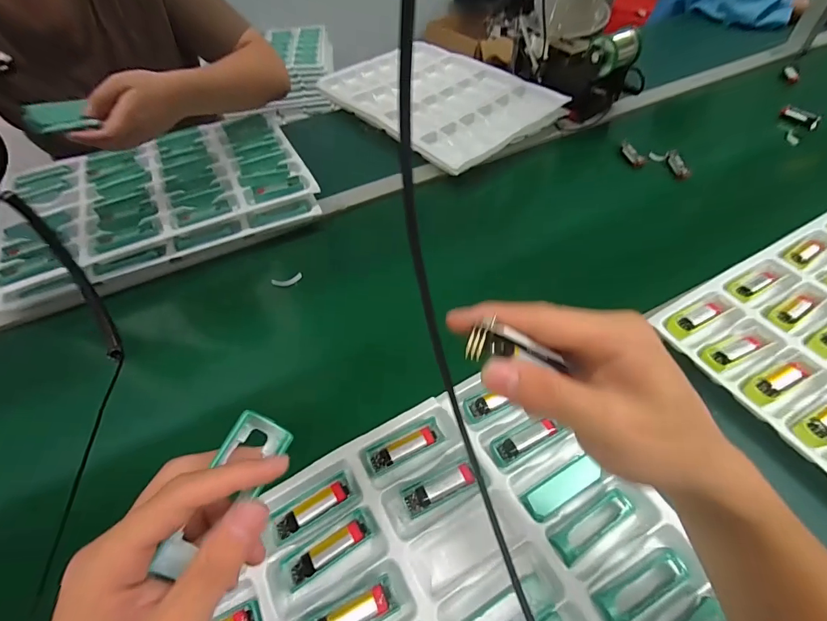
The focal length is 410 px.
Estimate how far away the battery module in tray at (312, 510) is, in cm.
38.7
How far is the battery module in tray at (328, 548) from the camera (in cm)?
36.6
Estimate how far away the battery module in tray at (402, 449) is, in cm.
42.2
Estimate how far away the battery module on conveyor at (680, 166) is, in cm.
72.0
